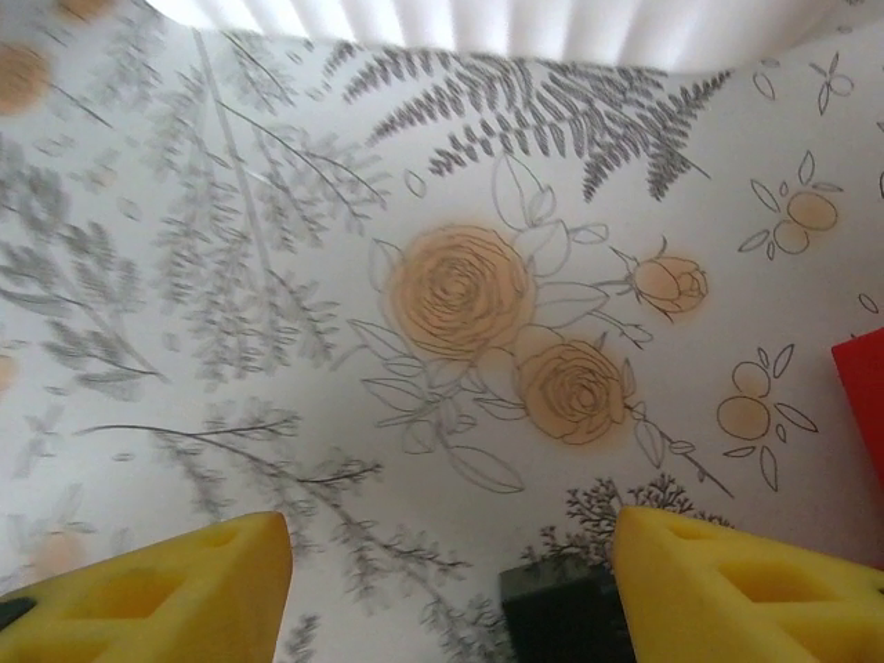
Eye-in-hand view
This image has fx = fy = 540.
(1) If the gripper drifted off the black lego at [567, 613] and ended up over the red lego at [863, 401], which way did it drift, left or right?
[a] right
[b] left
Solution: [a] right
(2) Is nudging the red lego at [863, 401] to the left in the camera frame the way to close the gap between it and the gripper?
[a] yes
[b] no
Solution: [a] yes
